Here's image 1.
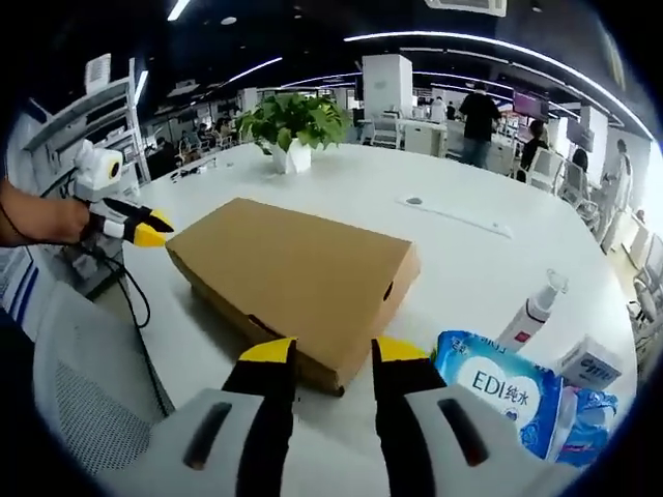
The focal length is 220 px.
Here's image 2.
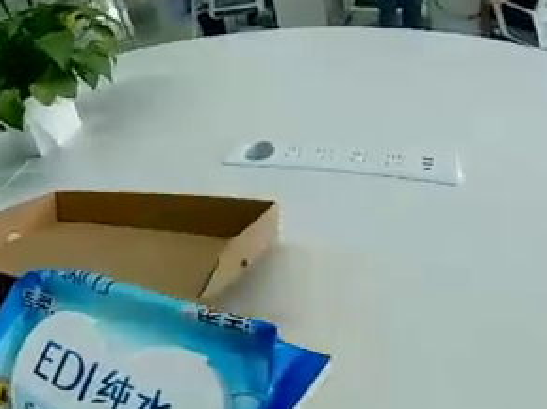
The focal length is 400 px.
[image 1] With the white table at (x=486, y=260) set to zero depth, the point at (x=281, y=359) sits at -9 in.
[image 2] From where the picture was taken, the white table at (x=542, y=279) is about 12 in away.
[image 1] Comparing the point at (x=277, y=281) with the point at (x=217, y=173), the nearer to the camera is the point at (x=277, y=281).
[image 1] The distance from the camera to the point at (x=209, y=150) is 184 in.
